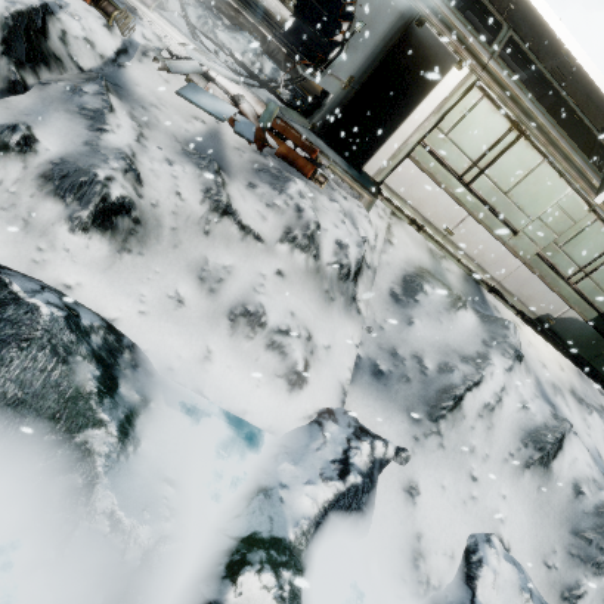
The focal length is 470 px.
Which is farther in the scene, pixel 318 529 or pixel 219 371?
pixel 219 371

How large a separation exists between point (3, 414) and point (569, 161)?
32.4 ft

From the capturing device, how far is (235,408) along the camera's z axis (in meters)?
5.62

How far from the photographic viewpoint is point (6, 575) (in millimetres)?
3778

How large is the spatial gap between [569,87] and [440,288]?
5.66 meters

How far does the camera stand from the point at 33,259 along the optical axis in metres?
5.16

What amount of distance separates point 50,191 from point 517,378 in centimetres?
763

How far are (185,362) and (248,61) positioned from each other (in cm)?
631

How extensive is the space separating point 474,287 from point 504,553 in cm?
562

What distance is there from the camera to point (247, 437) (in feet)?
18.7

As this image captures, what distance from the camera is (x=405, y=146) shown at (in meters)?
9.17

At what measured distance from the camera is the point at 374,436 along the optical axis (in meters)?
6.39

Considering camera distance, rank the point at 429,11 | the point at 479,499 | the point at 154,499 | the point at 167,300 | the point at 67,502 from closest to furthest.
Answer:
the point at 67,502
the point at 154,499
the point at 167,300
the point at 479,499
the point at 429,11

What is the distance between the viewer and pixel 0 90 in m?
5.66

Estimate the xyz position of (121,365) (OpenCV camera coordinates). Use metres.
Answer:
(-1.72, 0.63, 4.94)

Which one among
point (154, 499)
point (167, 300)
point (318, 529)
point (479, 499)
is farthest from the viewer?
point (479, 499)

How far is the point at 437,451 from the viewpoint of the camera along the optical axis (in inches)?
266

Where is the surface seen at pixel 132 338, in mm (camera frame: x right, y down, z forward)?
(-1765, 400, 5354)

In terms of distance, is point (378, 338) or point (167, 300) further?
point (378, 338)

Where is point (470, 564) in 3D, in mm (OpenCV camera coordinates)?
(2281, 3552, 6069)

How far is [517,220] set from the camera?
31.0ft

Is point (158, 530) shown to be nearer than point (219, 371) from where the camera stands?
Yes

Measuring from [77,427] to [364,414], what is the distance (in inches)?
142
